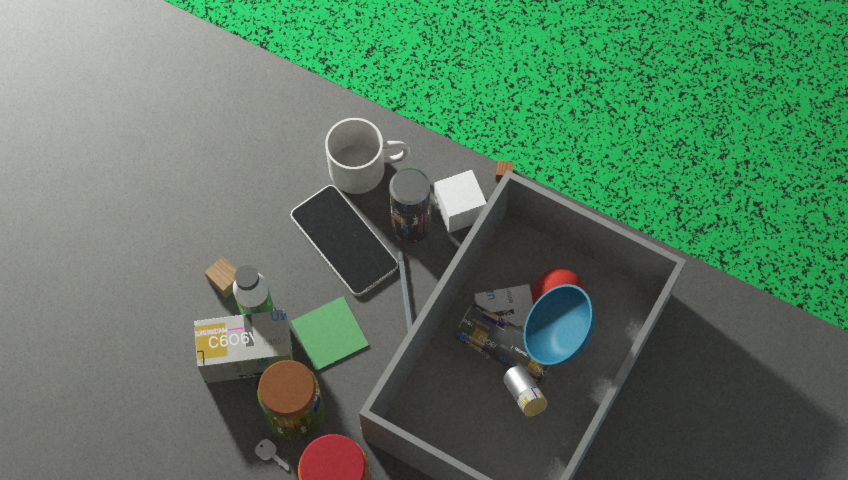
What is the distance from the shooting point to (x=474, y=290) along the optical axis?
6.258 ft

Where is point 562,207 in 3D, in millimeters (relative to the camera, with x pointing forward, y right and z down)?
(1836, 181, -42)

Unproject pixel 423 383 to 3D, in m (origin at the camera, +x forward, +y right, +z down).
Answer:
(1.856, -0.001, 0.189)

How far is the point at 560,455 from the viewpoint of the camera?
1817 mm

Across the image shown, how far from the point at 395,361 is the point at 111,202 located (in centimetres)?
50.0

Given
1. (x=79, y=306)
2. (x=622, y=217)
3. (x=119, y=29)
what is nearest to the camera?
(x=79, y=306)

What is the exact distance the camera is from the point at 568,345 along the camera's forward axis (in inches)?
70.10

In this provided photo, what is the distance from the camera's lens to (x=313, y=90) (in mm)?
2033

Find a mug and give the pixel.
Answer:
(359, 155)

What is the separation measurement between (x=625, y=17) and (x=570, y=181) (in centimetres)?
42.3

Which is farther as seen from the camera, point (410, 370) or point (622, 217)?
point (622, 217)

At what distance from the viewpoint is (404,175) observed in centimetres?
183.0

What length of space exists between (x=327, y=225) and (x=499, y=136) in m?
1.106

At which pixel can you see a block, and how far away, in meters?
(459, 200), 1.903 meters

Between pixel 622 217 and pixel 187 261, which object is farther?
pixel 622 217

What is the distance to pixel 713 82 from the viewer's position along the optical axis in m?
3.037

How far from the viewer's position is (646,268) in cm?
185.9

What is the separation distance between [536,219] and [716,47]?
1317 mm

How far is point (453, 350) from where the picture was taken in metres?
1.874
